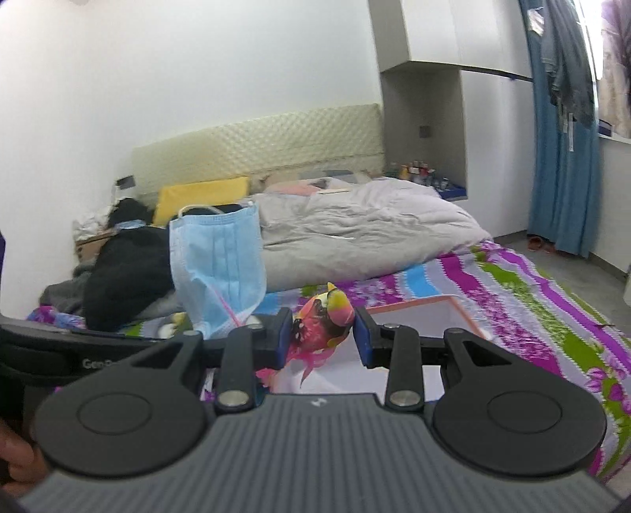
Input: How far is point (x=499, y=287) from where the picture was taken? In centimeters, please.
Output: 63
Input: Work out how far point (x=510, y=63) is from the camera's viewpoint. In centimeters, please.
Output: 143
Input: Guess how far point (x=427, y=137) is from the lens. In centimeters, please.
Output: 201
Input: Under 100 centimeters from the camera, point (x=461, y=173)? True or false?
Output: false
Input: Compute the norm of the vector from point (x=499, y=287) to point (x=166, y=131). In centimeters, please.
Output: 214
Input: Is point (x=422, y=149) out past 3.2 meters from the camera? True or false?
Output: false
